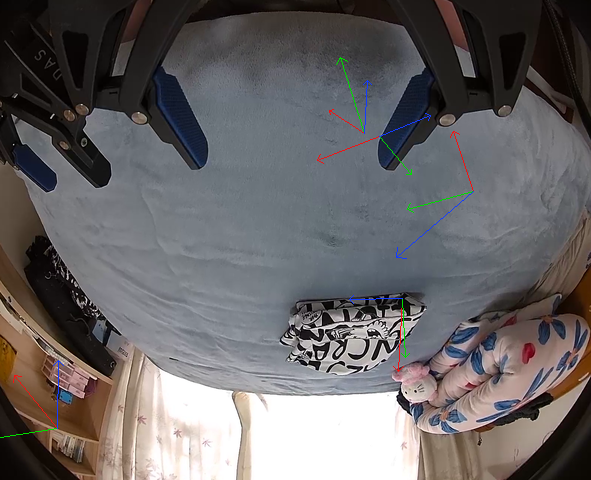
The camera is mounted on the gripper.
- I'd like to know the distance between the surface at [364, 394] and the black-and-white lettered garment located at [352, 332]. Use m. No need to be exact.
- 0.99 metres.
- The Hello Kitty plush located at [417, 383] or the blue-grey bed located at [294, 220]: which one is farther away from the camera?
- The Hello Kitty plush.
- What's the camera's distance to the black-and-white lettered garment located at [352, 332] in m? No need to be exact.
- 0.47 metres.
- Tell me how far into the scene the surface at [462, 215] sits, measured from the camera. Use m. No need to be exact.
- 0.30 metres.
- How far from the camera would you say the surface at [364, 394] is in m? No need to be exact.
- 1.10 metres.
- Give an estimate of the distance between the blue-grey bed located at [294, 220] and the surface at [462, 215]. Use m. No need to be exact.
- 0.27 metres.
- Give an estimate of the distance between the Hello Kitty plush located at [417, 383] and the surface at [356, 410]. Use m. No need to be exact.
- 0.53 metres.
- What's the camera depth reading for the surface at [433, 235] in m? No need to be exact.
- 0.33 metres.
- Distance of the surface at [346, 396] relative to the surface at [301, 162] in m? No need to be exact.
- 1.36 metres.
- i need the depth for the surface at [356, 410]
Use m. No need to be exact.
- 1.02 metres.
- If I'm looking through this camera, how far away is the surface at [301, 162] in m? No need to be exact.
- 0.26 metres.
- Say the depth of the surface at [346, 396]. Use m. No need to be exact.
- 1.11 metres.
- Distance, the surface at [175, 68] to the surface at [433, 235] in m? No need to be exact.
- 0.44 metres.
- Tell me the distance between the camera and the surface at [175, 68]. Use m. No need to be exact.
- 0.18 metres.
